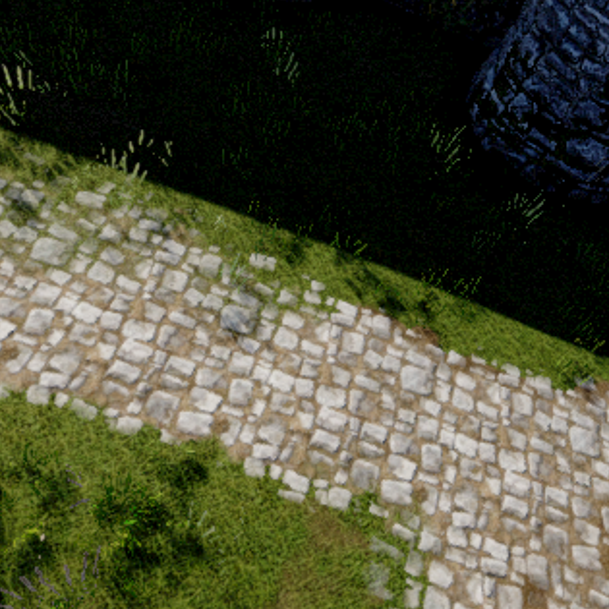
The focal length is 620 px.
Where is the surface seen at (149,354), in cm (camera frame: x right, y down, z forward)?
(-202, 64, 851)

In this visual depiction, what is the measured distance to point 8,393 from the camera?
787 centimetres

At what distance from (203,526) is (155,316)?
2.92m

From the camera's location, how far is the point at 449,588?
7.73 m

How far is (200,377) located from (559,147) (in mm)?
8316

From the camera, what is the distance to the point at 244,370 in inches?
343

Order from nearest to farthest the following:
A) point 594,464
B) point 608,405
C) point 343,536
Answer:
point 343,536 → point 594,464 → point 608,405

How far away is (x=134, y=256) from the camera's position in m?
9.30

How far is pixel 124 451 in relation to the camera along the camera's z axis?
779cm

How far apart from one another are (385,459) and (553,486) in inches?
100

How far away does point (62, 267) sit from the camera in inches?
353

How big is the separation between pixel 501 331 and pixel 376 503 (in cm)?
369

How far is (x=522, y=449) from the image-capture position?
8938 millimetres

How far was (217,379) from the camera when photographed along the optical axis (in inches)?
336

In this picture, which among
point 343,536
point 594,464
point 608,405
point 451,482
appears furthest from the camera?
point 608,405

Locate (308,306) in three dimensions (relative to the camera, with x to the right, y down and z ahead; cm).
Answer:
(9, 1, 944)

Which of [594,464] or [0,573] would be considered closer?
[0,573]

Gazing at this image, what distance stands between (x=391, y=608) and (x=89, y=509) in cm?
367

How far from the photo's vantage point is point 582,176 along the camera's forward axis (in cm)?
1207

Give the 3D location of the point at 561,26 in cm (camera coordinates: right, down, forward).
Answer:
(461, -498, 1041)

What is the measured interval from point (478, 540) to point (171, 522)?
12.8 feet

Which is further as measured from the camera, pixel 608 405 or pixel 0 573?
pixel 608 405

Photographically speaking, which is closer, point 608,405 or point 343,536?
point 343,536
